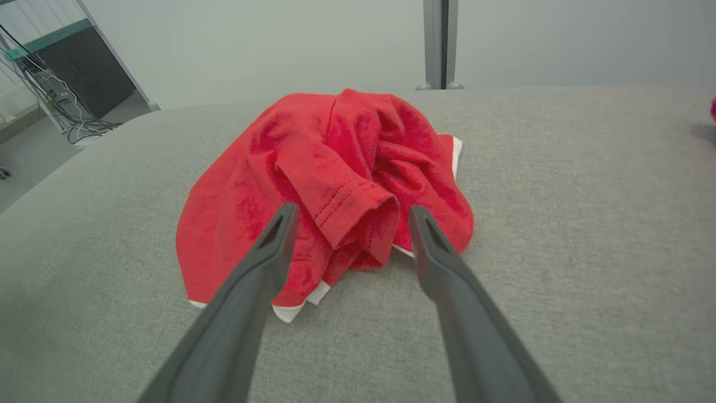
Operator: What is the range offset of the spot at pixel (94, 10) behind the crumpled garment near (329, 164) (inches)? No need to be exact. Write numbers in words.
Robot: twenty-five inches
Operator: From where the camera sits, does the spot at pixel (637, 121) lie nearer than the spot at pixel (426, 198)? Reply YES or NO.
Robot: NO
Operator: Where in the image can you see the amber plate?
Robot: no amber plate in this image
